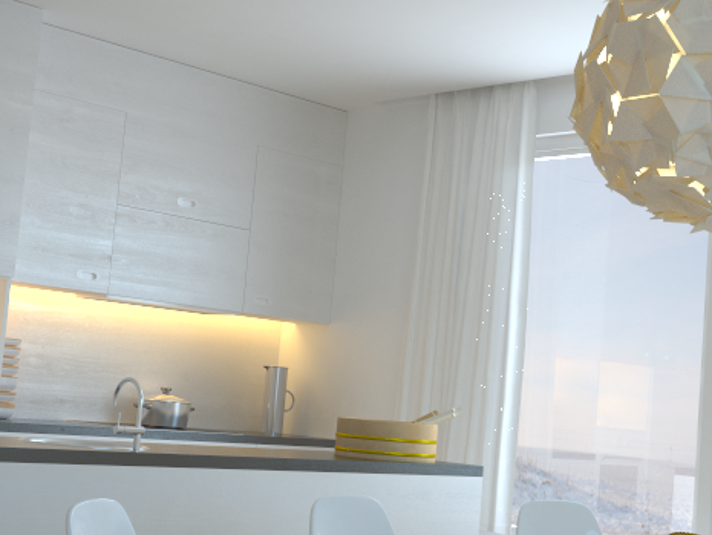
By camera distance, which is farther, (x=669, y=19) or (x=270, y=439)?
(x=270, y=439)

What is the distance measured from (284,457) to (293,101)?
3056 millimetres

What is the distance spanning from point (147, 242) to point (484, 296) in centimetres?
160

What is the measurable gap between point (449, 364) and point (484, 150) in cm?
103

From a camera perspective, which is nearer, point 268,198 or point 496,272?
point 496,272

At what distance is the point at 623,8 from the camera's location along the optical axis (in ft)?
9.52

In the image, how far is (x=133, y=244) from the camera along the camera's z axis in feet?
20.8

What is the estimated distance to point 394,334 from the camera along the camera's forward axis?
270 inches

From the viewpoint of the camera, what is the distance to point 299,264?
707 centimetres

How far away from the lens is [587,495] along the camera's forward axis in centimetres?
601

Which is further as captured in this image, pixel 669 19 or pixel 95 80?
pixel 95 80

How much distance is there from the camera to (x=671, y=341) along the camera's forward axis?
5800 mm

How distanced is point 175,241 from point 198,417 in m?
1.07

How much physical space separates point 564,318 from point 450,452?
2.69 feet

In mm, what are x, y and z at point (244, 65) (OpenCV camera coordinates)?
(-533, -966, 6493)

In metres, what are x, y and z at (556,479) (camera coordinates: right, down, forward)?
(0.91, 0.96, 6.14)

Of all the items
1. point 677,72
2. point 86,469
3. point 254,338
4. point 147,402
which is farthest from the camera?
point 254,338

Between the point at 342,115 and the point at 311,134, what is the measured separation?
0.82 feet

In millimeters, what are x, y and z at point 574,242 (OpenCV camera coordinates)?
(1012, -113, 6237)

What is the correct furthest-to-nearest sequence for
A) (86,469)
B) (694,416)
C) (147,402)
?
(147,402), (694,416), (86,469)

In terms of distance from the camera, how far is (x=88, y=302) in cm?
663

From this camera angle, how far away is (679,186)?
9.39 ft

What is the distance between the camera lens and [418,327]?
6.66 metres
